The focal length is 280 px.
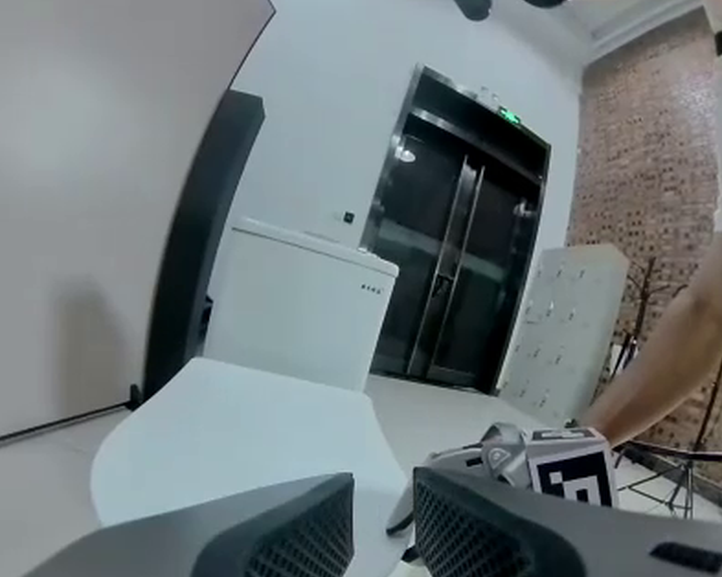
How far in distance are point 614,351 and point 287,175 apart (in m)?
3.247

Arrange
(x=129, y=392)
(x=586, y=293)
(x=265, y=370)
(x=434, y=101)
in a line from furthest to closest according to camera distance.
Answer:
(x=434, y=101) > (x=586, y=293) > (x=129, y=392) > (x=265, y=370)

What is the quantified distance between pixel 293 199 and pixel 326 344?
213.3 centimetres

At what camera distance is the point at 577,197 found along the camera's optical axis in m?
2.993

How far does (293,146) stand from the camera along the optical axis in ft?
7.943

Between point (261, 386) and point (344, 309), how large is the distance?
226 mm

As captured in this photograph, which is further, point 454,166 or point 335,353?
point 454,166

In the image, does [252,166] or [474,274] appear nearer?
[252,166]

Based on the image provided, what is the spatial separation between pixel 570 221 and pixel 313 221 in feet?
10.271

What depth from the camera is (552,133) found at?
9.998 feet

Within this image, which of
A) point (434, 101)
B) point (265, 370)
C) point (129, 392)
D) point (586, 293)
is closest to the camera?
point (265, 370)

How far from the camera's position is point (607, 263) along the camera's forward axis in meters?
2.044

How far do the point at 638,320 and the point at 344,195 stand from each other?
2774 mm

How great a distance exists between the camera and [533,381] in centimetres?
242.8

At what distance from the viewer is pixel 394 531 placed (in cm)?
19.8

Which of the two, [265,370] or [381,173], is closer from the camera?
[265,370]

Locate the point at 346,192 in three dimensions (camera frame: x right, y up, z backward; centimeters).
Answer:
(-13.7, 88.1, -252.4)

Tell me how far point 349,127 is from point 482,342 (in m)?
2.675

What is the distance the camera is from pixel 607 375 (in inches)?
78.77

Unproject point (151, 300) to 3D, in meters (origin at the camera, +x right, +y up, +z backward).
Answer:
(-0.792, -0.020, -0.932)

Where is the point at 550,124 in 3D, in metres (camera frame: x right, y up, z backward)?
(2.426, 2.294, -3.048)

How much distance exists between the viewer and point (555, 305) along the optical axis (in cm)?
248.9

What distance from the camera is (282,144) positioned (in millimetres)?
2399
